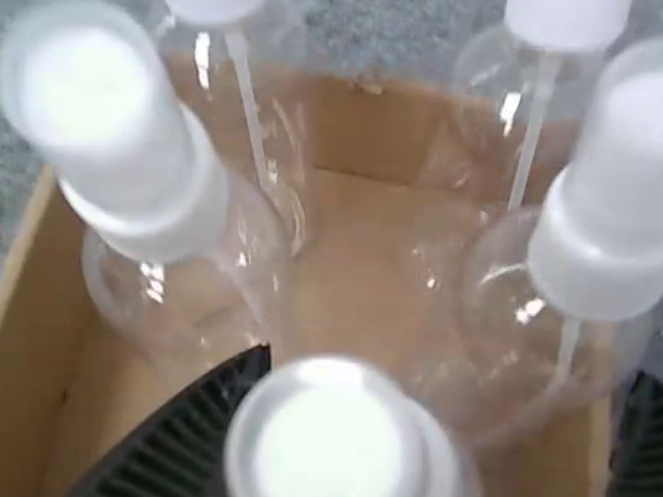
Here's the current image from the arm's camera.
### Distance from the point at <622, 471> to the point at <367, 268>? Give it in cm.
about 14.9 cm

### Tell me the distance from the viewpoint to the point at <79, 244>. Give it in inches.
about 8.1 in

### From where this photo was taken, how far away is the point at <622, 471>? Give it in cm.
about 9.4 cm

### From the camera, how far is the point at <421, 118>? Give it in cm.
about 21.8 cm

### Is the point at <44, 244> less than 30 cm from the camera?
yes

